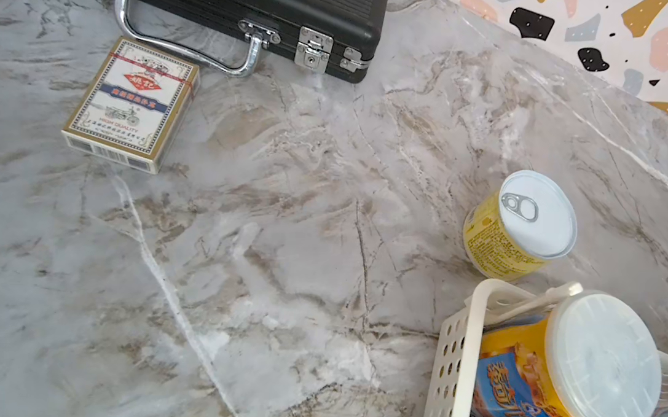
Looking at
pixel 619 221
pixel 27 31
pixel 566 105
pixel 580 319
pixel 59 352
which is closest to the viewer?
pixel 580 319

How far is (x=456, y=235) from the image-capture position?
36.3cm

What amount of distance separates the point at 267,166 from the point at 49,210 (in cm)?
14.4

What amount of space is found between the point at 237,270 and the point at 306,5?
0.670 feet

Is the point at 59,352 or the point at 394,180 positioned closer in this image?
the point at 59,352

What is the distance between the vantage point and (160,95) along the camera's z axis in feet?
1.09

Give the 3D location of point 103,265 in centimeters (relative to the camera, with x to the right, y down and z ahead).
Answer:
(-14.9, 3.6, 29.8)

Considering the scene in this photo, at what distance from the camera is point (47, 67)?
1.131 feet

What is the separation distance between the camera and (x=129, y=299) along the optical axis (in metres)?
0.29

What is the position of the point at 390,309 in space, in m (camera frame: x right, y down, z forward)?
(0.046, 0.076, 0.324)

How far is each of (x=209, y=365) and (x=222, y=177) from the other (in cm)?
13.0

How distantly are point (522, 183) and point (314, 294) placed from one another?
18.9 cm

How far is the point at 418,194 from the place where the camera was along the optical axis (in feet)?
1.22

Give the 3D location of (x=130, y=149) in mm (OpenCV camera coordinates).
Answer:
(-138, -38, 314)

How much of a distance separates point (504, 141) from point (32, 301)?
407 mm

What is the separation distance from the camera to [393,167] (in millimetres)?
377

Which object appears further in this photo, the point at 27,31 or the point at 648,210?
the point at 648,210

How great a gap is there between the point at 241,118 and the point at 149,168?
82 millimetres

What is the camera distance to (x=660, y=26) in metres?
0.46

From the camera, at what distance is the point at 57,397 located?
265 mm

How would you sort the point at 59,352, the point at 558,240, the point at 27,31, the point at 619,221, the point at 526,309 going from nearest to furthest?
the point at 526,309 → the point at 59,352 → the point at 558,240 → the point at 27,31 → the point at 619,221

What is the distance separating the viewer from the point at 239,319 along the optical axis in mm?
300
